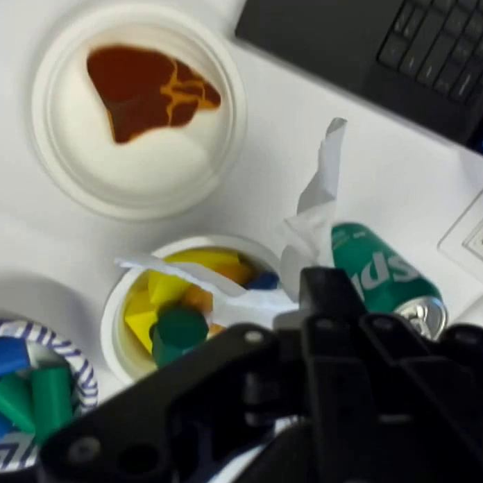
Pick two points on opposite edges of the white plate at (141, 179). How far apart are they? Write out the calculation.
Real size ≈ 15.6 cm
Opposite edges: (30, 111), (246, 111)
Apparent size = 246 - 30 = 216 px
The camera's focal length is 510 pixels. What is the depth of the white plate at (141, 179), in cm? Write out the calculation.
Depth = focal length × real size / apparent size = 510 × 15.6 / 216 = 36.8 cm
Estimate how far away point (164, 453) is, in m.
0.086
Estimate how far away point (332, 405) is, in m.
0.090
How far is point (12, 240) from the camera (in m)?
0.393
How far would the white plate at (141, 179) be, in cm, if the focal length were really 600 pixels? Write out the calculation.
Depth = focal length × real size / apparent size = 600 × 15.6 / 216 = 43.3 cm
